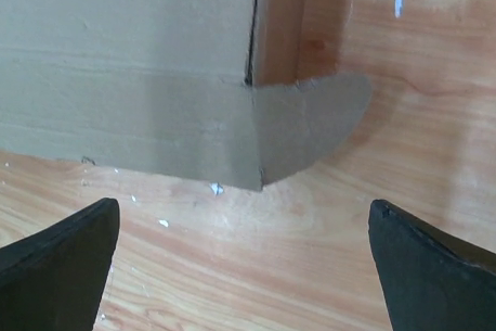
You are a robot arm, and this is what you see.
Would moving the gripper 6 inches in its pointing direction leave it still before the formed cardboard box at (113, 29)? True or false? false
Sideways distance, fingertips to the formed cardboard box at (113, 29)? left by 2.1 inches
